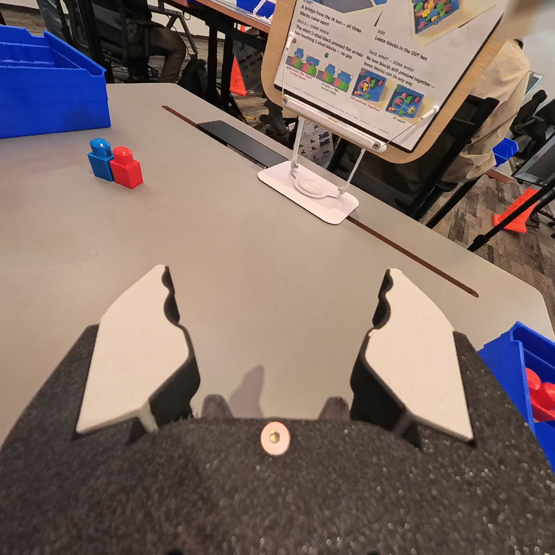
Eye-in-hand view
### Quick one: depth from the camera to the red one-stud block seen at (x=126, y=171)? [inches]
15.0

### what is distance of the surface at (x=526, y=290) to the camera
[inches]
21.0

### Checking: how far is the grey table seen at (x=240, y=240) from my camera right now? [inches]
15.6

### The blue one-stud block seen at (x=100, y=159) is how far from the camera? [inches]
14.8

